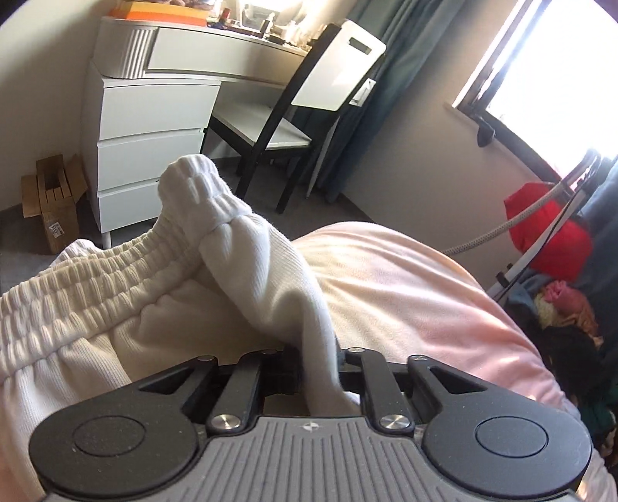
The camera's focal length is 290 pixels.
Question: Let me know the depth of the white drawers at (151, 147).
1: 149.8cm
2: 312.9cm
3: 71.7cm
Answer: 3: 71.7cm

Question: Let me know the depth of the chair at (309, 97).
1: 719.6cm
2: 177.3cm
3: 88.0cm
4: 357.2cm
Answer: 3: 88.0cm

Question: Let me know the depth of the spot at pixel (464, 108).
1: 188.8cm
2: 114.5cm
Answer: 2: 114.5cm

